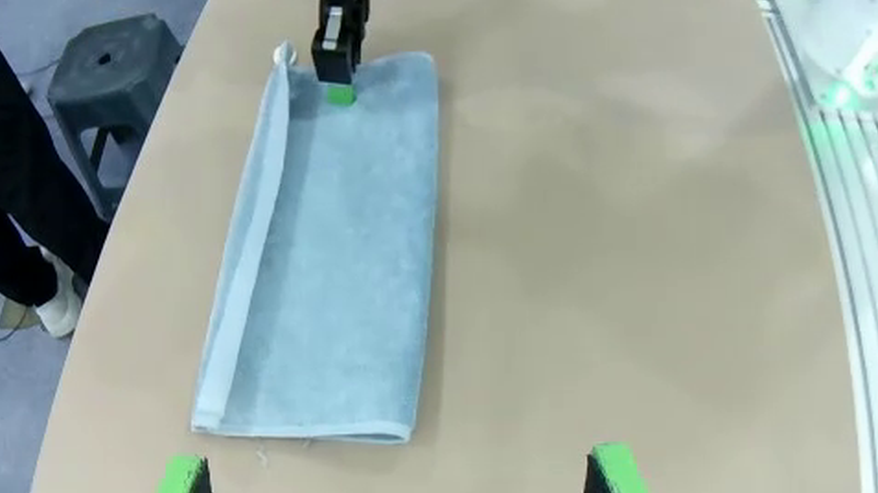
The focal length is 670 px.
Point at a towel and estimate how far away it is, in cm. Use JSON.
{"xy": [321, 300], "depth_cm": 48.3}
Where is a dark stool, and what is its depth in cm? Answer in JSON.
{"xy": [113, 74], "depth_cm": 132.2}
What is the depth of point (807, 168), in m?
0.504
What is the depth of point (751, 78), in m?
0.555
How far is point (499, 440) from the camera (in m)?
0.425
